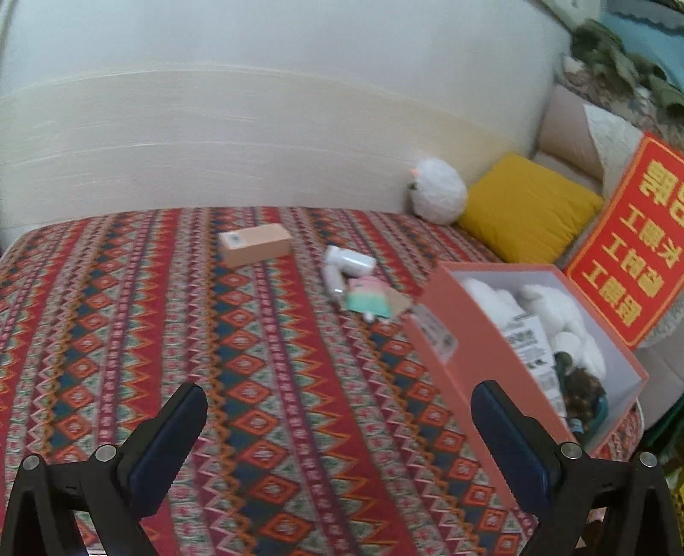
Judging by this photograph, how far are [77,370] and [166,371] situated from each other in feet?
0.389

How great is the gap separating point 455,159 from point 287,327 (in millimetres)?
712

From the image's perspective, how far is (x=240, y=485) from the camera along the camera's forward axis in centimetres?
24.3

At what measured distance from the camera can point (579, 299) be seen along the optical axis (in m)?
0.474

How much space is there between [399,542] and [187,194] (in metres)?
0.732

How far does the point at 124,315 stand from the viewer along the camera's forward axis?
34.7cm

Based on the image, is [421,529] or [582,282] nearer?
[421,529]

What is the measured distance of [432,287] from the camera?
40.6cm

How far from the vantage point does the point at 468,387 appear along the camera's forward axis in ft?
1.139

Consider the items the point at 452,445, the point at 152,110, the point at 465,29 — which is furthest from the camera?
the point at 465,29

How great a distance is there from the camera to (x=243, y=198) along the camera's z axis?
0.701m

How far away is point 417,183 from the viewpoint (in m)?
0.773

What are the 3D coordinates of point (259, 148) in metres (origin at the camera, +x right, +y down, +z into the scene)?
(-0.182, -0.305, 0.642)

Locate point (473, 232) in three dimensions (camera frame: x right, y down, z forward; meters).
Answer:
(0.364, -0.151, 0.830)

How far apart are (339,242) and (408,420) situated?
1.213 ft

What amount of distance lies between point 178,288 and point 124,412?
0.669 feet

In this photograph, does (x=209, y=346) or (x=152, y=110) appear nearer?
(x=209, y=346)

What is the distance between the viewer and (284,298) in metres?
0.453

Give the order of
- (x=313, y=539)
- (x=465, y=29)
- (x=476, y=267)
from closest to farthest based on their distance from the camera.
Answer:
(x=313, y=539) < (x=476, y=267) < (x=465, y=29)

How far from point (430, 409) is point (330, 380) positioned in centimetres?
12.9

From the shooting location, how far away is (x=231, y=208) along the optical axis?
628mm

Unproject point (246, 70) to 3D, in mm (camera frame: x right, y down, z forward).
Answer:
(-197, -447, 528)
